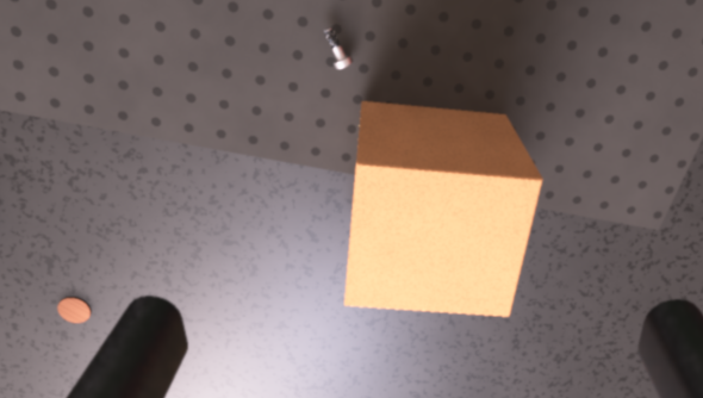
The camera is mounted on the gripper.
Question: Is the distance from the camera to the box at (439,210) greater than the distance to the coin at (74,309)?
[a] Yes
[b] No
Answer: [b]

Question: Which of the two, the bolt at (337,50) or the spot at (44,178), is further from the camera?
[a] the bolt at (337,50)
[b] the spot at (44,178)
Answer: [b]

Question: I'm trying to figure out if the spot at (545,201) or the spot at (23,336) is closer to the camera. Which?
[a] the spot at (545,201)
[b] the spot at (23,336)
Answer: [a]

Question: What depth would a depth sensor at the camera report for the spot at (70,275)?
[a] 26.2 centimetres
[b] 42.6 centimetres
[c] 16.1 centimetres
Answer: [b]

Question: Let me know the depth of the spot at (5,10).
[a] 33.9 centimetres
[b] 132.9 centimetres
[c] 263.1 centimetres
[d] 67.1 centimetres
Answer: [a]

Question: How far does the coin at (74,309) sit from the bolt at (337,50)?
[a] 27.3 centimetres
[b] 18.7 centimetres
[c] 39.7 centimetres
Answer: [a]

Question: Camera distance of the spot at (437,210)?
[a] 72.4 centimetres
[b] 45.2 centimetres
[c] 115.9 centimetres
[d] 28.3 centimetres
Answer: [d]

Question: How far is the spot at (286,232) from me, looking through this camera?
[a] 40.2 centimetres
[b] 21.3 centimetres
Answer: [a]

